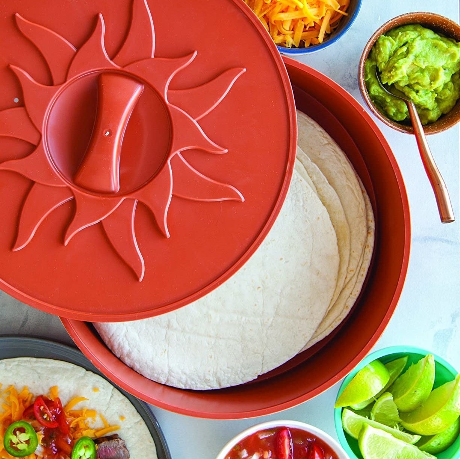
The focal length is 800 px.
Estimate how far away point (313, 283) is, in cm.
61.6
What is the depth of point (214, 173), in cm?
52.3
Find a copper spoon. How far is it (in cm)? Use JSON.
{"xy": [426, 159], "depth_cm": 60.3}
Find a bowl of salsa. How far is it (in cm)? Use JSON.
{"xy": [283, 443], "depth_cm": 63.1}
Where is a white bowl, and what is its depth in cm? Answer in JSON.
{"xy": [288, 425], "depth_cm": 63.1}
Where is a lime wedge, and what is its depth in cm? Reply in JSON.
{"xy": [360, 421], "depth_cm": 63.9}
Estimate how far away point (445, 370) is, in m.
0.645
